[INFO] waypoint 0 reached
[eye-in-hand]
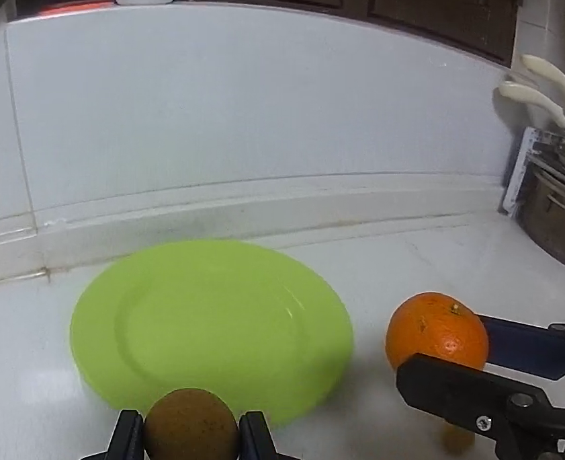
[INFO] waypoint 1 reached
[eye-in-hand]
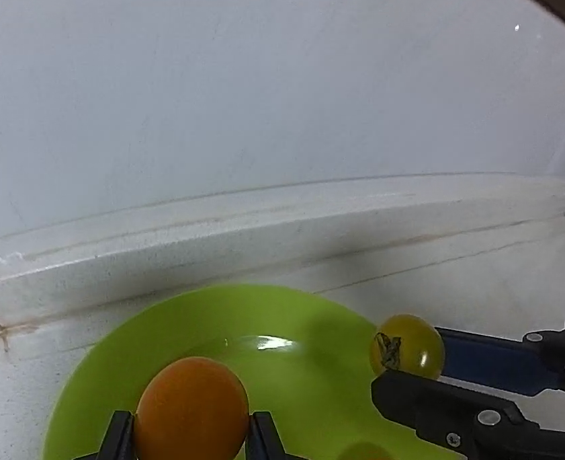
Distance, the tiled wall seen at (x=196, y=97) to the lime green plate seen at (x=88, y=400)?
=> My estimate is 16.6 cm.
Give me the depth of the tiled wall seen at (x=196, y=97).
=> Its depth is about 20.7 cm.
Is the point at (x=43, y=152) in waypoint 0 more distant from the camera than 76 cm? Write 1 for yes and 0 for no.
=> 0
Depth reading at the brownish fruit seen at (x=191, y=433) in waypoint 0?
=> 9.6 cm from the camera.
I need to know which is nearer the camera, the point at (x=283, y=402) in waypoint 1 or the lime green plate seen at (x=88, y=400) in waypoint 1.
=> It looks like the lime green plate seen at (x=88, y=400) in waypoint 1 is nearer.
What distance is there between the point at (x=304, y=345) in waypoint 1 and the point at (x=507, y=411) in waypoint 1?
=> approx 15.5 cm
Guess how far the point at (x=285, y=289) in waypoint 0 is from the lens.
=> Looks like 36.0 cm.
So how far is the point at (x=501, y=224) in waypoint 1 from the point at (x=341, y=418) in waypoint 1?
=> About 33.2 cm apart.
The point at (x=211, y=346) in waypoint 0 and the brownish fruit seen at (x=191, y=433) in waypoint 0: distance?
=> I'd say 20.7 cm.
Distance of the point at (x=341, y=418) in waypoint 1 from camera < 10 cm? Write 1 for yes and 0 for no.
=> 0
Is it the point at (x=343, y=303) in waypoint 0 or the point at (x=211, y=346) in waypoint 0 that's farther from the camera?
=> It would be the point at (x=343, y=303) in waypoint 0.
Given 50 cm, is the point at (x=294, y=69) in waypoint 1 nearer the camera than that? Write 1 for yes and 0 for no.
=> 1
